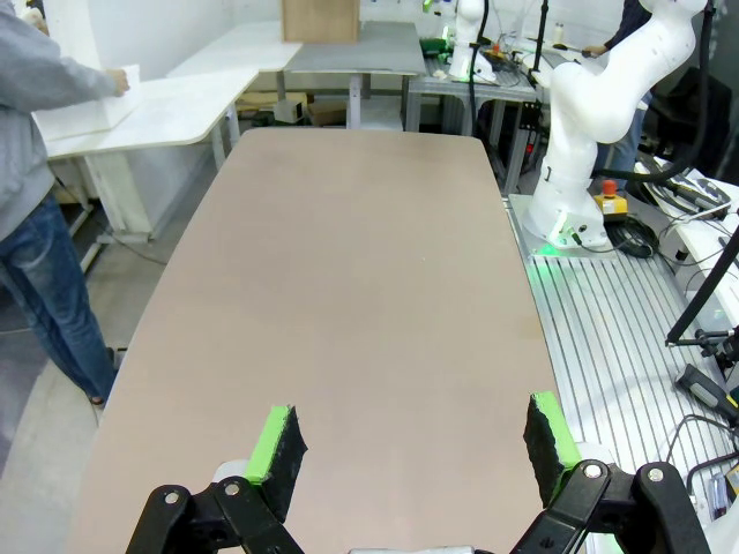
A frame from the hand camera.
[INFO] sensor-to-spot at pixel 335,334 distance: 0.568 m
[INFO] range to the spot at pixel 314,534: 0.382 m
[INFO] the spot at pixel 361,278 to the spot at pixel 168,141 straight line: 0.738 m
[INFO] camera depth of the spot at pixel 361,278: 0.641 m
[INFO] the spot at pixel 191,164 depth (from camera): 2.373 m
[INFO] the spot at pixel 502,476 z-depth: 0.430 m
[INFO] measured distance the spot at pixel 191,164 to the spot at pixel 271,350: 2.236 m
